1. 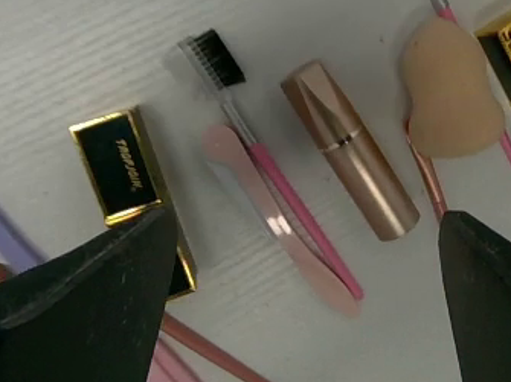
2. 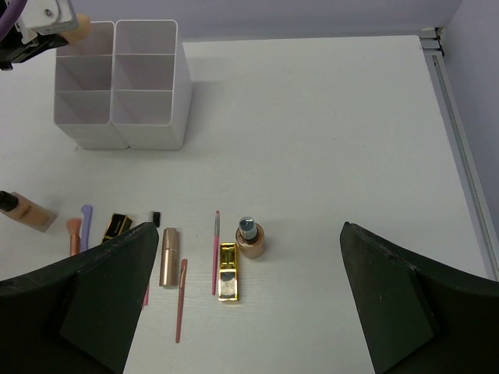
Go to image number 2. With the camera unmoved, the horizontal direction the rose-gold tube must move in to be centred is right.
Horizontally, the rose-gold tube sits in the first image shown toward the right.
